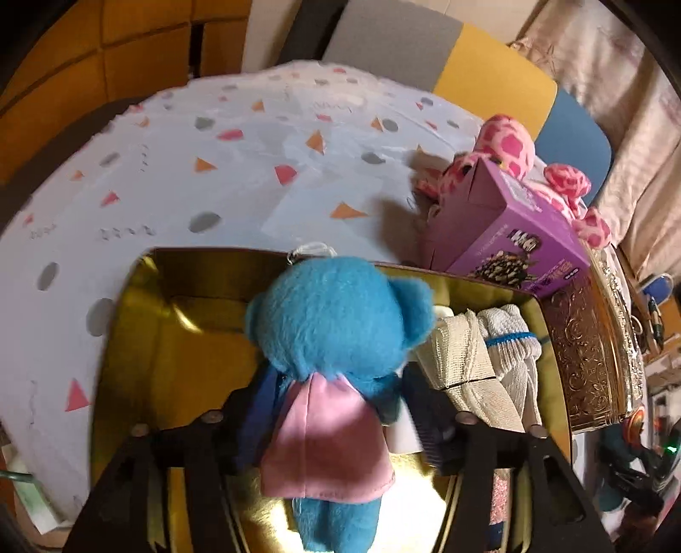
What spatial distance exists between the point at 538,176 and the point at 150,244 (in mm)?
792

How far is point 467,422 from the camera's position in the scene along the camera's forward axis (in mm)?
70

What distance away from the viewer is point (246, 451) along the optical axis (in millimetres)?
66

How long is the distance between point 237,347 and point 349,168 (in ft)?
0.704

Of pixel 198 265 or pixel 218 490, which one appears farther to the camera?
pixel 198 265

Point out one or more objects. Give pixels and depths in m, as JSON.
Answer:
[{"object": "pink spotted plush", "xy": [507, 145], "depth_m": 0.185}, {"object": "small blue teddy bear", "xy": [341, 315], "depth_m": 0.094}, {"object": "open gold tin", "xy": [141, 340], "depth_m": 0.113}, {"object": "purple box", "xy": [507, 230], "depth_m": 0.131}]

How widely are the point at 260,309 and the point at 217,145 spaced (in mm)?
249

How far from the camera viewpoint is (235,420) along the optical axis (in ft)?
0.233

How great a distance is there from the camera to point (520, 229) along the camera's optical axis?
0.420 feet

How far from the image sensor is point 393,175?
27.2 cm

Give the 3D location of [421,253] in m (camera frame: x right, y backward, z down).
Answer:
(0.072, -0.217, -0.037)

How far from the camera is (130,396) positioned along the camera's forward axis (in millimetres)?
98

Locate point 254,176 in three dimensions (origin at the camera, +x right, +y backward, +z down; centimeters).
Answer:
(-8.0, -22.4, -11.6)

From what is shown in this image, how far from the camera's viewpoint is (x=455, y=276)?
5.83 inches

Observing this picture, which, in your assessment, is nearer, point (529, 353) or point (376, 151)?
point (529, 353)

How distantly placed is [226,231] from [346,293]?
14.0 centimetres

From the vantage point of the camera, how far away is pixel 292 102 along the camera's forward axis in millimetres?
315

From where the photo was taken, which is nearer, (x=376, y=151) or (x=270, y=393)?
(x=270, y=393)
